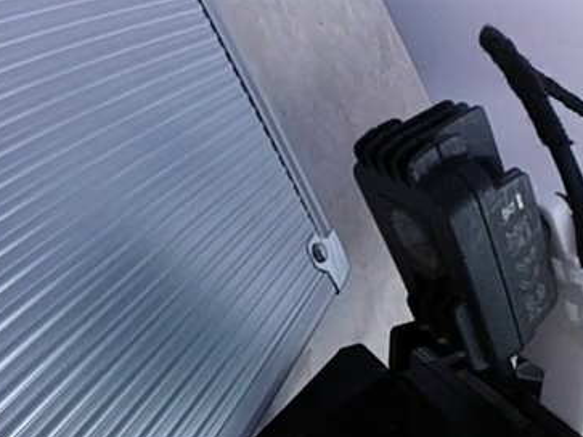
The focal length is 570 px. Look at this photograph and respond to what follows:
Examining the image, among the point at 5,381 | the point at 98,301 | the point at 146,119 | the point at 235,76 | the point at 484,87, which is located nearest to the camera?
the point at 5,381

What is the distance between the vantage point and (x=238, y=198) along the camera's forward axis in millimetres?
145

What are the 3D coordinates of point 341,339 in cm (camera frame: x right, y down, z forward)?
(2.6, 6.3, 29.0)

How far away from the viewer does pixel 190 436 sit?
0.353 feet

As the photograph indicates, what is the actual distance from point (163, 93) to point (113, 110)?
18 millimetres

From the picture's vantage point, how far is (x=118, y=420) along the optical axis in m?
0.094

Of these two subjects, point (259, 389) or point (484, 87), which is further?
point (484, 87)

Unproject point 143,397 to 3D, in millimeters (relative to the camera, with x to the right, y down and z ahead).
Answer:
(-28, 34, 101)

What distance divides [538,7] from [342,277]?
0.496m

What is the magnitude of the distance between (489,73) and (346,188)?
337 mm

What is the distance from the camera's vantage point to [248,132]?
158mm

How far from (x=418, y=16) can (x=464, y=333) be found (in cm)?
54.5

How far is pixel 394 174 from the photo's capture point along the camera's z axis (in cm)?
10.6

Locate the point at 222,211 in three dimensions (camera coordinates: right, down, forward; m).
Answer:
(-0.017, -0.002, 0.138)

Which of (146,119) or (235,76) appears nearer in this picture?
(146,119)

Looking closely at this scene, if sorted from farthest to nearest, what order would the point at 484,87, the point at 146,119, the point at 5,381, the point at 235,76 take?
the point at 484,87, the point at 235,76, the point at 146,119, the point at 5,381

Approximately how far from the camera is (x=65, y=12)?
0.111 meters

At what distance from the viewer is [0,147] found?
90 millimetres

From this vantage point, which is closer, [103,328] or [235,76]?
[103,328]

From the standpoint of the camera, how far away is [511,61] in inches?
4.84

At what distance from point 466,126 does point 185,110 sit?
68 mm

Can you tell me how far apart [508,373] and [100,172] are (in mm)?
115

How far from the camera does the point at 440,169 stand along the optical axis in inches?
3.94
